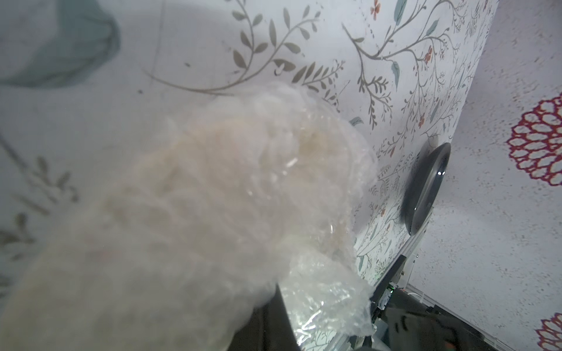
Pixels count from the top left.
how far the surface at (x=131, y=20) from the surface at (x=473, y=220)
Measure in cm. Best guess: 70.0 cm.
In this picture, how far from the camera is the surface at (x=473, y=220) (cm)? The camera is 47.9 cm from the surface at (x=473, y=220).
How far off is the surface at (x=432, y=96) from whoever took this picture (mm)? Maybe 249 mm.
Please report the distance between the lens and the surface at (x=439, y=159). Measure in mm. That's 311 mm.
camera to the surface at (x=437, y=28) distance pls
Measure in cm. 19.4 cm, roughly.
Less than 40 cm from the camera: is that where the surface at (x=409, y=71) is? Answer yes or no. Yes.
